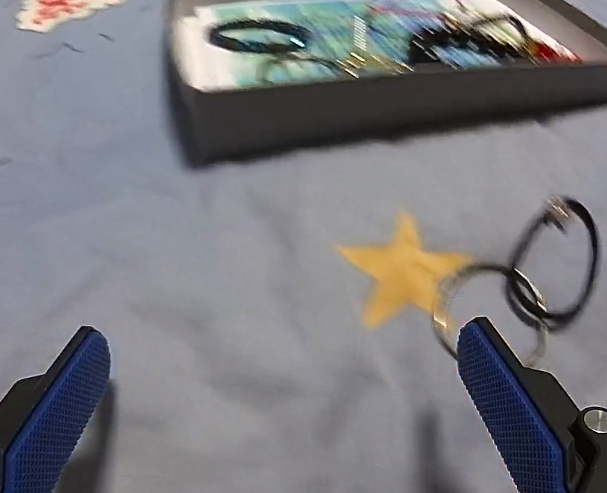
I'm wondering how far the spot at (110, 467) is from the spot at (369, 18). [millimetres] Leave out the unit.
320
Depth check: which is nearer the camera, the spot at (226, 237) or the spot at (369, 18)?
spot at (226, 237)
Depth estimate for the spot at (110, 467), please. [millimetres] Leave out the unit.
112
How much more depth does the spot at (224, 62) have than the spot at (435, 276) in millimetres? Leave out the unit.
89
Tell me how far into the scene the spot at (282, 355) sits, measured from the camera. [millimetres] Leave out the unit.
142
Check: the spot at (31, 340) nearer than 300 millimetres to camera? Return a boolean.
true
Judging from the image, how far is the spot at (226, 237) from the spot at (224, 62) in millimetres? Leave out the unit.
139
